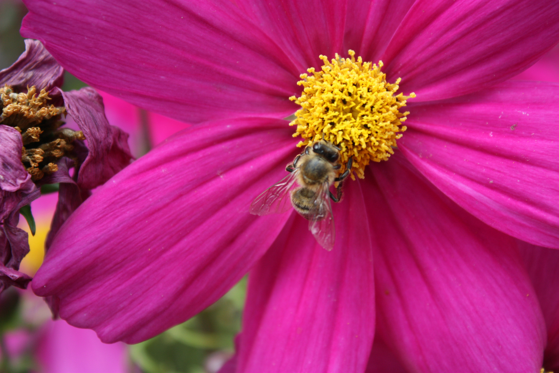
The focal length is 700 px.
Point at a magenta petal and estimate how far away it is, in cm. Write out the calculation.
Location: (169, 230)
Edges: (61, 317), (289, 129)
Size in pixels = √((289 - 61)² + (317 - 129)²) = 296 px
Actual size ≈ 4.9 cm
Distance = focal length × actual size / size in pixels = 700 × 4.9 / 296 = 11.6 cm
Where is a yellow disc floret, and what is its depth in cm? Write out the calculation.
Location: (351, 111)
Edges: (307, 70), (393, 151)
Size in pixels = √((393 - 307)² + (151 - 70)²) = 118 px
Actual size ≈ 2.0 cm
Distance = focal length × actual size / size in pixels = 700 × 2.0 / 118 = 11.9 cm
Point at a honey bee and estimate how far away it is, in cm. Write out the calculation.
Location: (308, 190)
Edges: (297, 211), (331, 143)
Size in pixels = √((331 - 297)² + (211 - 143)²) = 76 px
Actual size ≈ 1.3 cm
Distance = focal length × actual size / size in pixels = 700 × 1.3 / 76 = 12.0 cm
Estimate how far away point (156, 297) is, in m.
0.116
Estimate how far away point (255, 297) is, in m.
0.127
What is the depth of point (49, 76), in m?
0.116
